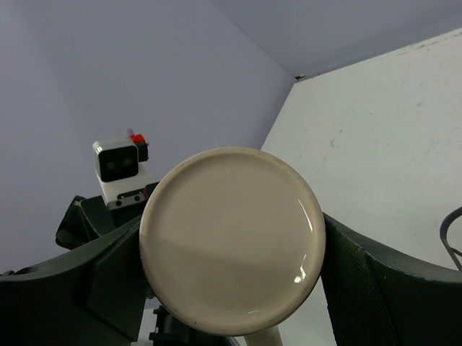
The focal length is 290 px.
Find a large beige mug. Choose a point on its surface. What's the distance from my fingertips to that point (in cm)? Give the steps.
Where the fingertips would meet: pixel (234, 211), depth ≈ 14.9 cm
Large beige mug: pixel (233, 231), depth ≈ 10.8 cm
Forward = object depth - fingertip depth = 10.8 - 14.9 = -4.1 cm
Right of the fingertips ≈ 0.0 cm
Down from the fingertips ≈ 0.2 cm
Straight-line distance = √(forward² + right² + down²) = √((-4.1)² + 0.0² + 0.2²) = 4.1 cm
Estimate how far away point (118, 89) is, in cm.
74.3
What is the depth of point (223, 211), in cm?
11.0
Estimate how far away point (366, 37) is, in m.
0.668
